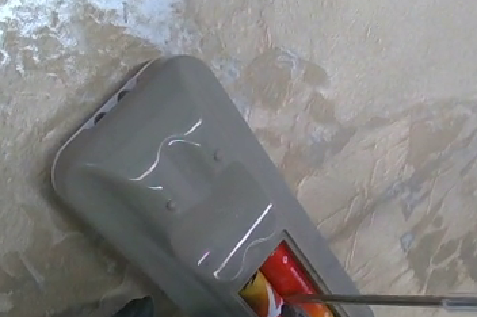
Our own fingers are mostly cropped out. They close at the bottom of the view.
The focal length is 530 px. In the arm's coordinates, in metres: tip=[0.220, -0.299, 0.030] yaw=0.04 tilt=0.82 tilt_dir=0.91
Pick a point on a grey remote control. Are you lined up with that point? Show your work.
Grey remote control: pixel (161, 176)
Going straight down, the gripper lands at: (212, 313)
Offset right in the picture ≈ -0.017 m
Offset up in the picture ≈ 0.041 m
Picture right, in the arm's axes = (cos(yaw), sin(yaw)) = (cos(0.04), sin(0.04)) = (0.999, 0.040)
Picture up, in the arm's axes = (-sin(yaw), cos(yaw)) = (-0.040, 0.999)
Move = offset right × picture right + offset up × picture up = -0.017 × (0.999, 0.040) + 0.041 × (-0.040, 0.999) = (-0.019, 0.040) m
Goal = tip + move = (0.220, -0.299) + (-0.019, 0.040) = (0.201, -0.259) m
Length of the move = √((-0.019)² + 0.040²) = 0.044 m
Lined up (within 0.02 m)? 0.044 ≥ 0.02, so no
